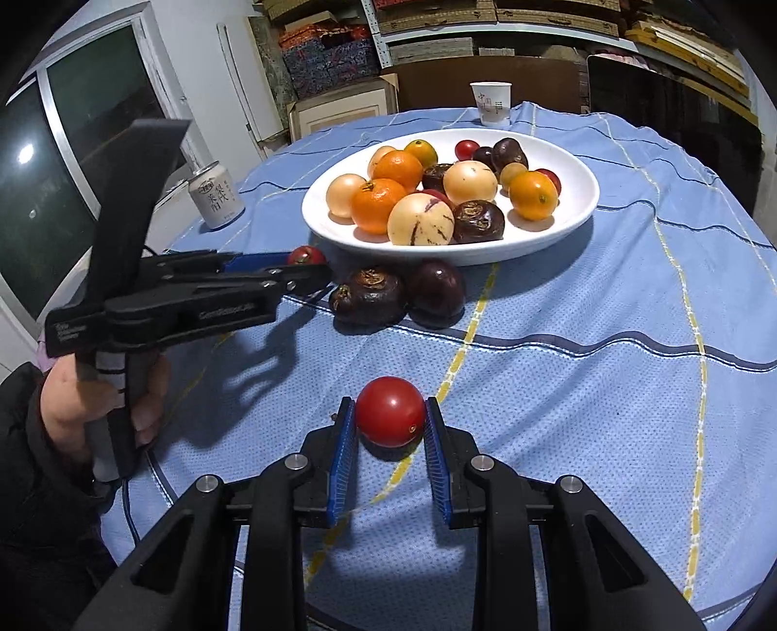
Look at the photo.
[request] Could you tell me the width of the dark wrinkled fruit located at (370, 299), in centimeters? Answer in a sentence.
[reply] For the dark wrinkled fruit located at (370, 299), the width is 4.3cm.
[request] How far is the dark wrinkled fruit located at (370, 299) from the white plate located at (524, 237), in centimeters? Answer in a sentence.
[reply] The distance from the dark wrinkled fruit located at (370, 299) to the white plate located at (524, 237) is 9.1cm.
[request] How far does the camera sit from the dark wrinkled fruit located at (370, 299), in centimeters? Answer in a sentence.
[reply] The estimated depth of the dark wrinkled fruit located at (370, 299) from the camera is 16.4cm.
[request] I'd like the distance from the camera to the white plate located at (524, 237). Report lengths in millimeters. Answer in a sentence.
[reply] Seen from the camera, the white plate located at (524, 237) lies at a depth of 143mm.
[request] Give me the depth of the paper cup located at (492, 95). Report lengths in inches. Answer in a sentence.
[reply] The camera is separated from the paper cup located at (492, 95) by 14.3in.
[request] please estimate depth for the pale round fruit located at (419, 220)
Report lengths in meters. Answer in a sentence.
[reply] The pale round fruit located at (419, 220) lies at roughly 0.159m from the camera.
